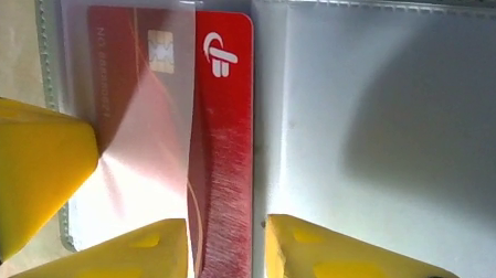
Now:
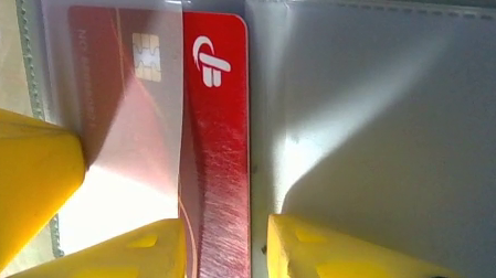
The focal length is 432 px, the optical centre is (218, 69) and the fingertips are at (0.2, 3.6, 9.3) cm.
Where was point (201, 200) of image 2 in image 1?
[208, 180]
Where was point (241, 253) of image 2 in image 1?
[243, 226]
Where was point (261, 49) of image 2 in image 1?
[265, 44]
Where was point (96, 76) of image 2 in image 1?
[112, 70]
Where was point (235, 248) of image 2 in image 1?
[238, 223]
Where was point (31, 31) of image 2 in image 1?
[49, 29]
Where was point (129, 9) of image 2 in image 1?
[146, 9]
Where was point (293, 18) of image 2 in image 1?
[293, 16]
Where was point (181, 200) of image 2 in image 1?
[189, 180]
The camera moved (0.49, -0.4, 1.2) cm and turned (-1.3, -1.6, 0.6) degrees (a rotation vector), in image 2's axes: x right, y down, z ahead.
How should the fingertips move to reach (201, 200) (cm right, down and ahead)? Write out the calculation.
Match in image 1: (208, 180)
Lens distortion: small
With the camera's turn undone = (208, 180) rotated by (1.3, 1.6, -0.6) degrees = (221, 170)
Shift in y = 170 - 200 = -30 px
Pixels from centre = 170 - 69 = 101 px
Depth = (focal length * move down - pixels from centre * move ahead) / shift = (432 * (-0.4) - 101 * 1.2) / (-30) = (-172.8 - 121.2) / (-30) = -294 / (-30) = 9.8 cm
Right of the camera = (x - centre x) * depth / focal length = (201 - 218) * 9.8 / 432 = -0.4 cm
Down from the camera = (y - centre y) * depth / focal length = (200 - 69) * 9.8 / 432 = 3.0 cm
From the fingertips = (right, down, depth) - fingertips = (-0.4, 3.0, 9.8) - (0.2, 3.6, 9.3) = (-0.6, -0.6, 0.5) cm
If I closed now, would that point be between the fingertips? maybe
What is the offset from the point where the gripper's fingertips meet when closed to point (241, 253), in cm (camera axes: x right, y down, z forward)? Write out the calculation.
Match in image 1: (243, 226)
Lens distortion: small
With the camera's turn undone = (243, 226) rotated by (1.3, 1.6, -0.6) degrees = (256, 215)
Shift in y = 215 - 253 = -38 px
Pixels from centre = 215 - 69 = 146 px
Depth = (focal length * move down - pixels from centre * move ahead) / shift = (432 * (-0.4) - 146 * 1.2) / (-38) = (-172.8 - 175.2) / (-38) = -348 / (-38) = 9.2 cm
Right of the camera = (x - centre x) * depth / focal length = (241 - 218) * 9.2 / 432 = 0.5 cm
Down from the camera = (y - centre y) * depth / focal length = (253 - 69) * 9.2 / 432 = 3.9 cm
From the fingertips = (right, down, depth) - fingertips = (0.5, 3.9, 9.2) - (0.2, 3.6, 9.3) = (0.3, 0.3, -0.1) cm
If I closed now, would that point be between the fingertips? yes
